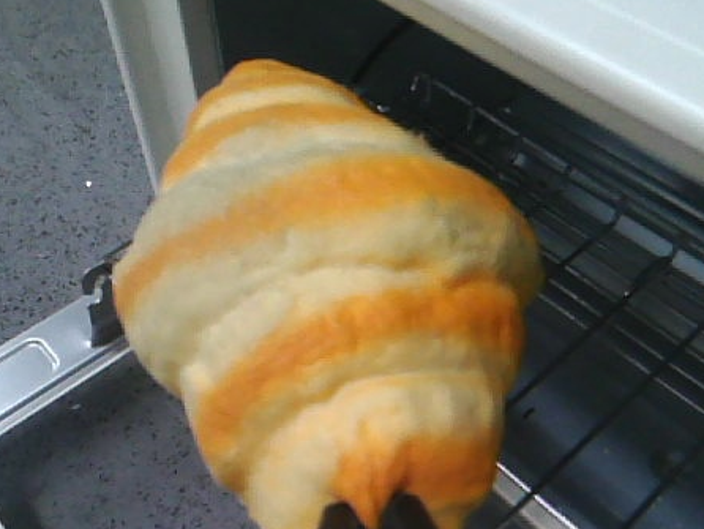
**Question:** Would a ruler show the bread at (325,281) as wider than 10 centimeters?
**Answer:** no

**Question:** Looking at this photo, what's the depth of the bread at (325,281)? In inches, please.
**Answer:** The depth is 4.5 inches.

